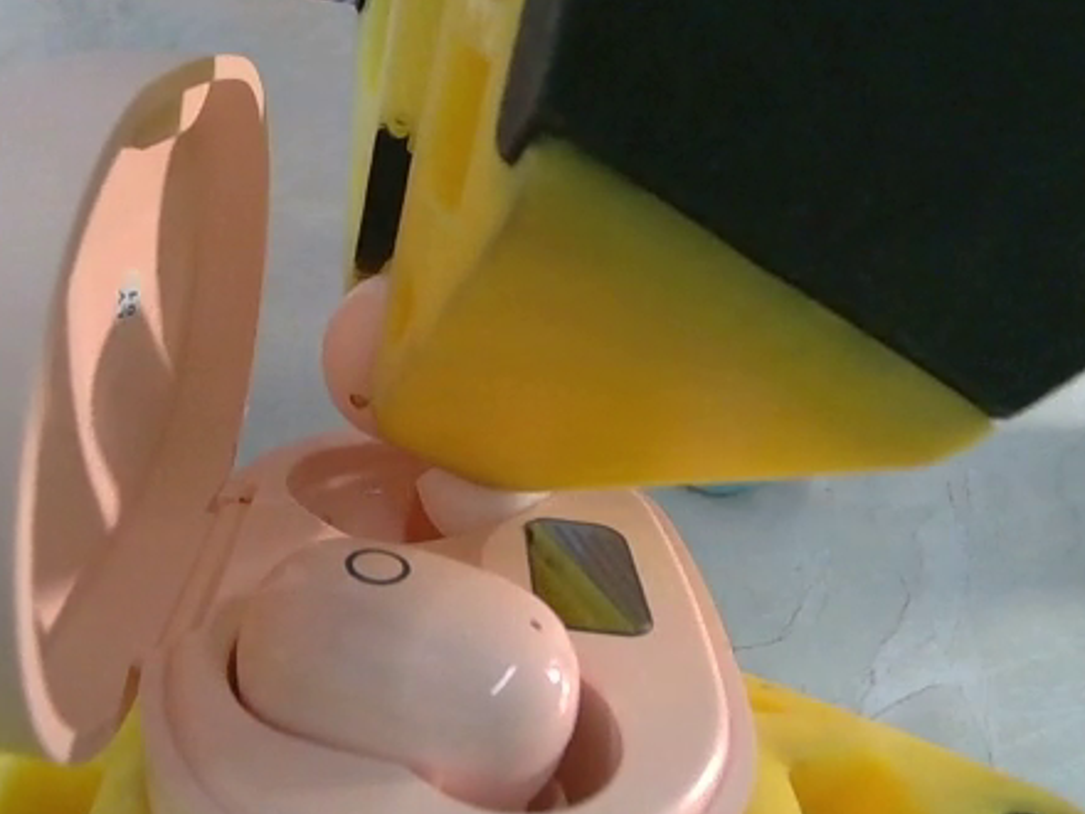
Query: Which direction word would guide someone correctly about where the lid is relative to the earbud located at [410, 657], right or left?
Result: left
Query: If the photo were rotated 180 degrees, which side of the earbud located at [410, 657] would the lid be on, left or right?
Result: right
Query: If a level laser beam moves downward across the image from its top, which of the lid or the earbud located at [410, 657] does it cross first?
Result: the lid
